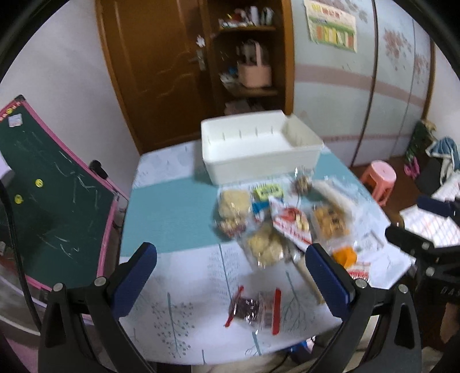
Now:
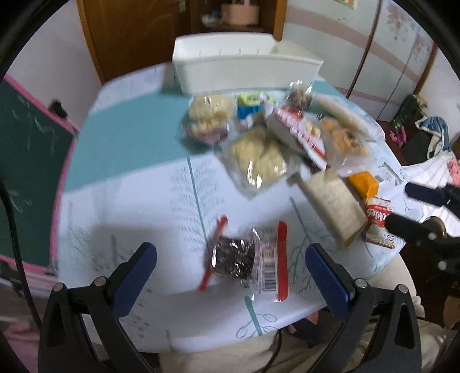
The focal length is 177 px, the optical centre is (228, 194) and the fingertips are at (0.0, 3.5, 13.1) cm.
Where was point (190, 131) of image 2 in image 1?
[220, 227]
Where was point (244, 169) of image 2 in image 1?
[256, 255]
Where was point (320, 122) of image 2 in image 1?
[314, 211]
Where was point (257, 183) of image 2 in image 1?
[263, 265]
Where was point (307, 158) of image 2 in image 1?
[297, 247]
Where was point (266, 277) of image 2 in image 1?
[266, 321]
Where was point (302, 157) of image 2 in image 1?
[295, 245]
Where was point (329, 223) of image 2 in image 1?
[312, 287]
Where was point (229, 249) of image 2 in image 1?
[244, 304]
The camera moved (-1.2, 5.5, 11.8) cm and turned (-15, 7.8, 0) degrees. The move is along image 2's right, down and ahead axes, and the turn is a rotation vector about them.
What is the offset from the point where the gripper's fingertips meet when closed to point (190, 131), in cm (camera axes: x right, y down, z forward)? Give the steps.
In image 1: (220, 227)
Lens distortion: too large to triangulate
Depth by eye ≈ 21.6 cm
Right of the camera ≈ -5.0 cm
Down from the camera ≈ -8.2 cm
From the fingertips = (right, down, depth) − fingertips = (-5.0, -8.2, 21.6) − (0.0, 3.5, 13.1) = (-5.0, -11.7, 8.5) cm
If I closed now, would that point be between the fingertips? no
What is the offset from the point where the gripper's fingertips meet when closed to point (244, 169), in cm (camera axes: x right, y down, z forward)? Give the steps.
In image 1: (256, 255)
Lens distortion: too large to triangulate
Depth by eye ≈ 19.5 cm
Right of the camera = (x − centre x) × depth / focal length = (244 − 228) × 19.5 / 177 = 1.8 cm
Down from the camera = (y − centre y) × depth / focal length = (169 − 194) × 19.5 / 177 = -2.8 cm
From the fingertips = (right, down, depth) − fingertips = (1.8, -2.8, 19.5) − (0.0, 3.5, 13.1) = (1.8, -6.3, 6.4) cm
If I closed now, would that point be between the fingertips? no
